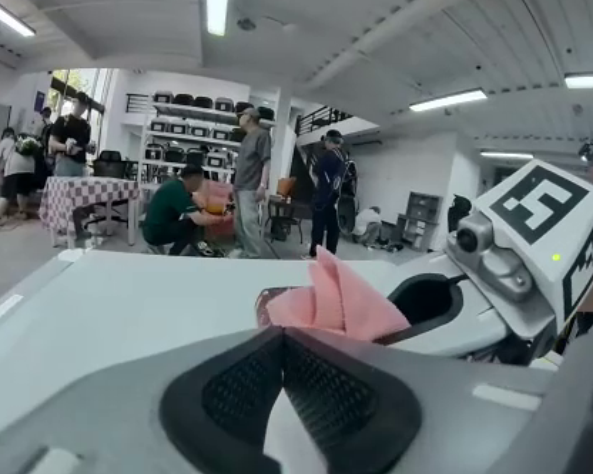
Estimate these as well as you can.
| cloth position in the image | (328,301) |
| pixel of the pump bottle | not in view |
